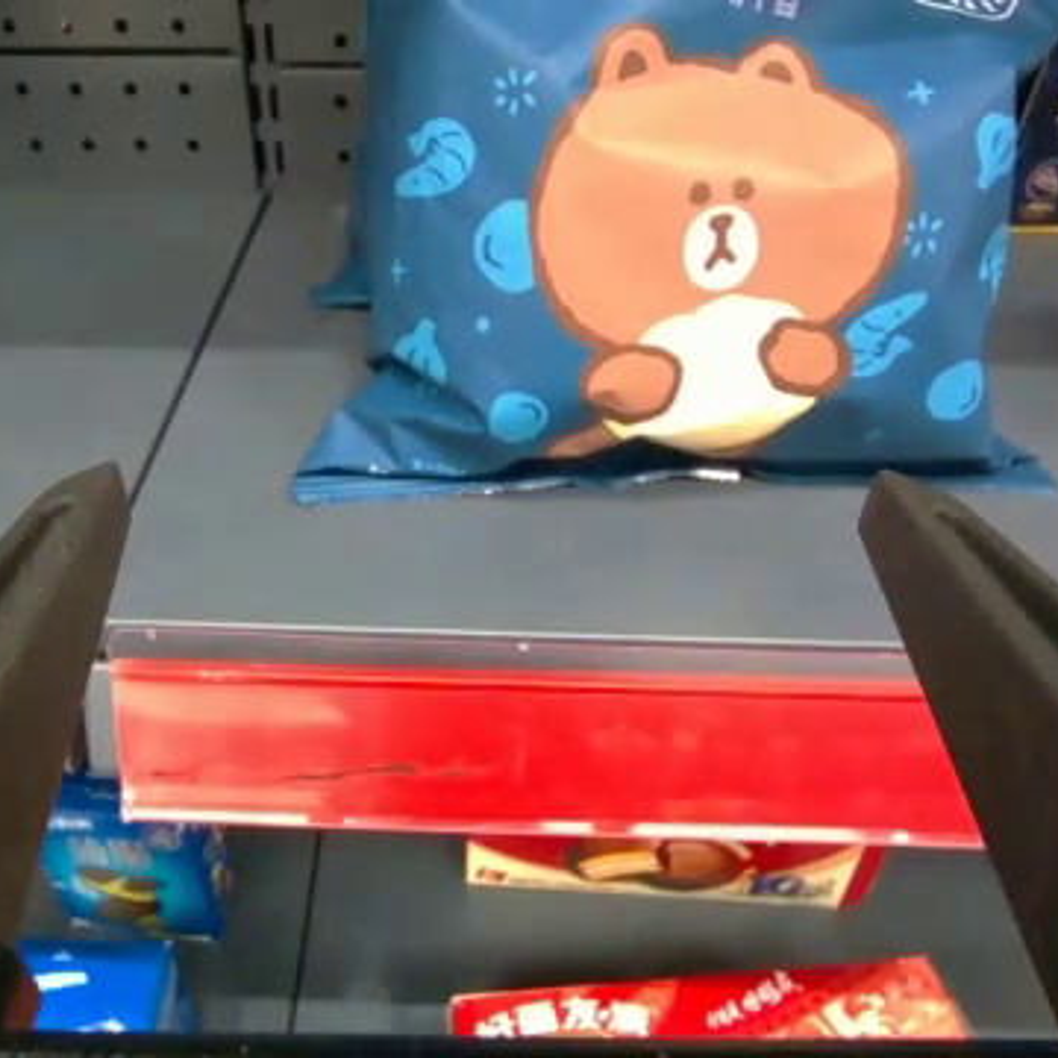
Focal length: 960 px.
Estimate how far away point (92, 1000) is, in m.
0.45
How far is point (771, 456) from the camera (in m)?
0.28
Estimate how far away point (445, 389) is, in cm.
27.8
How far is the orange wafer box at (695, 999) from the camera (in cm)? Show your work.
True size ≈ 25.1 cm
Edges: (454, 999), (953, 999)
Apparent size = 953 − 454 = 499 px
Depth = focal length × true size ÷ apparent size = 960 × 25.1 ÷ 499 = 48.3 cm
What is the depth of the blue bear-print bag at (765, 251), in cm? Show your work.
True size ≈ 17.8 cm
Edges: (354, 251), (1006, 251)
Apparent size = 1006 − 354 = 652 px
Depth = focal length × true size ÷ apparent size = 960 × 17.8 ÷ 652 = 26.2 cm
